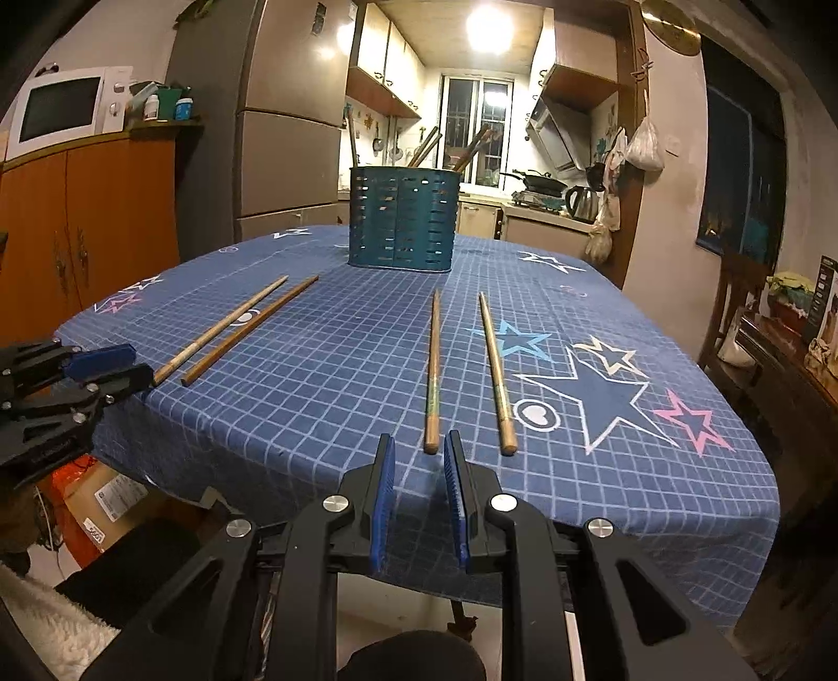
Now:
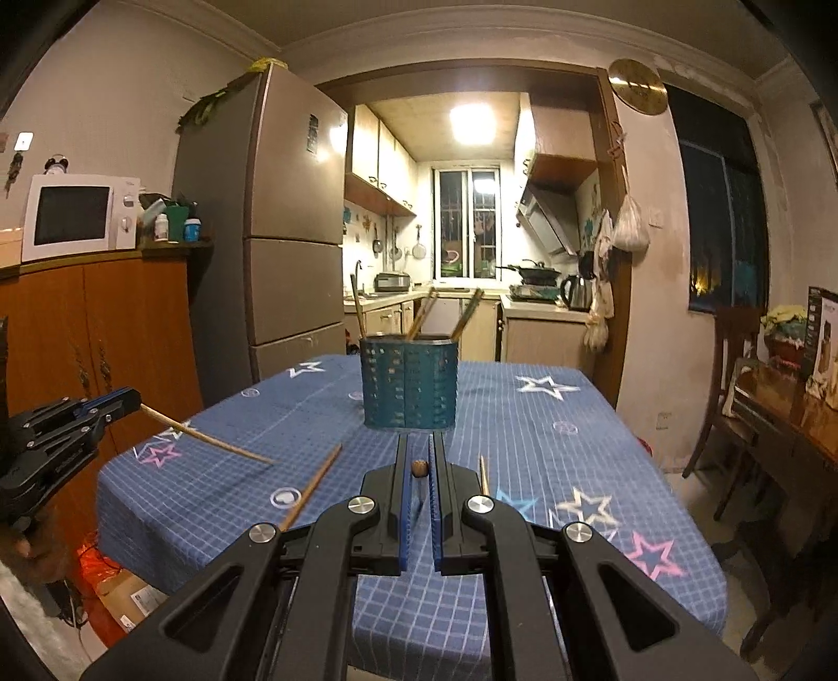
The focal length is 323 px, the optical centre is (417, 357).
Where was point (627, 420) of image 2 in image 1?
hidden
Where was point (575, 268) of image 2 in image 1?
[583, 182]
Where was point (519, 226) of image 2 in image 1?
[528, 139]
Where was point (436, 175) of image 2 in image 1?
[445, 81]
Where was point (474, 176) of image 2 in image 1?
[486, 87]
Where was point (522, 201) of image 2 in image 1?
[534, 113]
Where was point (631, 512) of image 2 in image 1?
[660, 371]
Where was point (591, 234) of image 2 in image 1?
[603, 151]
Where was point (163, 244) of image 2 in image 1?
[151, 123]
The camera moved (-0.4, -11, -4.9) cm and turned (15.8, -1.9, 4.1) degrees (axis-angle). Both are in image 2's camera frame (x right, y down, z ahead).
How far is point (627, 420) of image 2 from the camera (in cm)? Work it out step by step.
Match in image 1: hidden, so can't triangulate
Depth: about 133.6 cm
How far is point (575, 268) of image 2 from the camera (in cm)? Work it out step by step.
Match in image 1: (583, 182)
Lens distortion: too large to triangulate
Depth: about 216.9 cm
